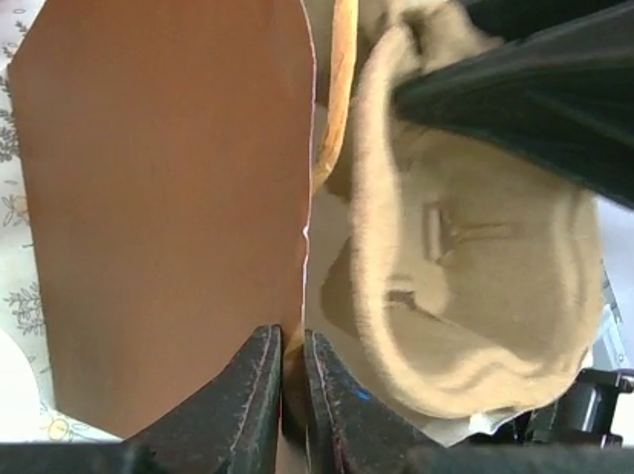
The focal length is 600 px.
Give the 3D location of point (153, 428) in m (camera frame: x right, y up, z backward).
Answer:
(-0.023, -0.027, -0.082)

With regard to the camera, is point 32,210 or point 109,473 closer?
point 109,473

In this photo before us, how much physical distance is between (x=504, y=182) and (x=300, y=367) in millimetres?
102

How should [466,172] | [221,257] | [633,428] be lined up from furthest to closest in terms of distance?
[633,428]
[466,172]
[221,257]

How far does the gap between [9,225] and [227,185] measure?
0.781 ft

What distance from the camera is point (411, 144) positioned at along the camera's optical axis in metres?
0.20

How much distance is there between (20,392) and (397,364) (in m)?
0.17

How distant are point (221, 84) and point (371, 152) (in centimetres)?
4.9

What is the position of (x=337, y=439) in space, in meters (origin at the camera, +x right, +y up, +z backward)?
(0.003, -0.027, -0.079)

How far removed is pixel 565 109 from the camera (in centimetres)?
15.9

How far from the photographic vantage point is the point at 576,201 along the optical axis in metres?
0.19

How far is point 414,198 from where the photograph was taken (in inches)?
8.13

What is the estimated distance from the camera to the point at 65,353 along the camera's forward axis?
12.46 inches

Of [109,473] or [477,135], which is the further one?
[477,135]

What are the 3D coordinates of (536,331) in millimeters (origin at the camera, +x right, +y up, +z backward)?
(70, -30, -193)

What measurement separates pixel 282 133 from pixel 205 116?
3.6 cm

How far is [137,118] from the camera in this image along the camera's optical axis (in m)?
0.21

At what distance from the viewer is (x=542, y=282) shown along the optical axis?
0.20 metres

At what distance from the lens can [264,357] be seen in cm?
11.9

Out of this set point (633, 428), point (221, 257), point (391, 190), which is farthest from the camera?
point (633, 428)

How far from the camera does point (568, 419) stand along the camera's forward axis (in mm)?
453

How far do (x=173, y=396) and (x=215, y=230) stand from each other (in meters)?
0.07

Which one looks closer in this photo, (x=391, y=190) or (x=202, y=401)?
(x=202, y=401)
